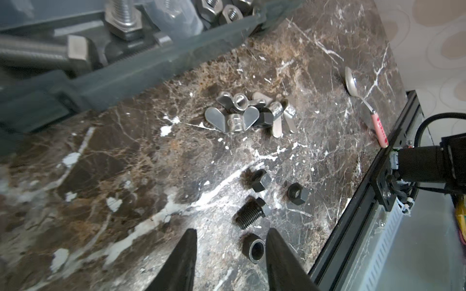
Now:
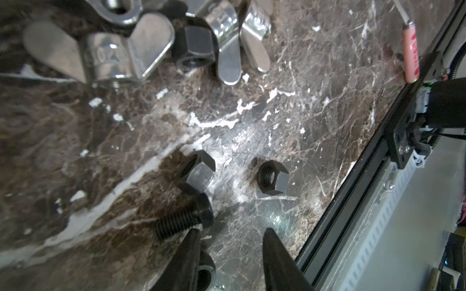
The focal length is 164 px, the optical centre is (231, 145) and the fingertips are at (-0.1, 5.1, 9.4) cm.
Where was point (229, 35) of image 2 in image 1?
[278, 115]
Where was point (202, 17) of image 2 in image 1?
[267, 107]
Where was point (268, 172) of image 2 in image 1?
[295, 190]
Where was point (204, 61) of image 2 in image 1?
[266, 126]
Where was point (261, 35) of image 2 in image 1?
[292, 115]
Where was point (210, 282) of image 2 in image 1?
[262, 253]
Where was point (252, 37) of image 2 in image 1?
[287, 116]
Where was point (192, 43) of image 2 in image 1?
[266, 119]
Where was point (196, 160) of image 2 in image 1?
[262, 173]
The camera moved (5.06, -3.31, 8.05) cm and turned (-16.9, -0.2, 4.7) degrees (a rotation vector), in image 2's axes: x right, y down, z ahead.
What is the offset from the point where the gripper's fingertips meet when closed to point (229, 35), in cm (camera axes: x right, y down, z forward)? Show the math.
In image 1: (278, 115)
Lens distortion: small
Without the rotation = (278, 115) rotated by (16.9, 0.2, -4.7) degrees = (279, 56)
Disparity in x = 279 − 229 = 50 px
Pixels from centre = 279 − 231 = 48 px
Depth = (focal length × move right − pixels from centre × move ahead) ÷ disparity = (164 × 5.06 − 48 × 8.05) ÷ 50 = (829.84 − 386.4) ÷ 50 = 443.44 ÷ 50 = 8.9 cm
Right of the camera ≈ -0.1 cm
Down from the camera ≈ -5.6 cm
Offset = (right, down, depth) − fingertips = (-0.1, -5.6, 8.9) − (-0.1, 5.1, 9.4) = (0.0, -10.7, -0.5) cm
Between the fingers? no
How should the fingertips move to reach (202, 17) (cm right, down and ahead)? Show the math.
In image 1: (267, 107)
Lens distortion: small
Without the rotation = (267, 107) rotated by (16.9, 0.2, -4.7) degrees = (266, 47)
Disparity in x = 266 − 202 = 64 px
Pixels from centre = 266 − 231 = 35 px
Depth = (focal length × move right − pixels from centre × move ahead) ÷ disparity = (164 × 5.06 − 35 × 8.05) ÷ 64 = (829.84 − 281.75) ÷ 64 = 548.09 ÷ 64 = 8.6 cm
Right of the camera ≈ -1.5 cm
Down from the camera ≈ -6.3 cm
Offset = (right, down, depth) − fingertips = (-1.5, -6.3, 8.6) − (-0.1, 5.1, 9.4) = (-1.4, -11.4, -0.8) cm
Between the fingers? no
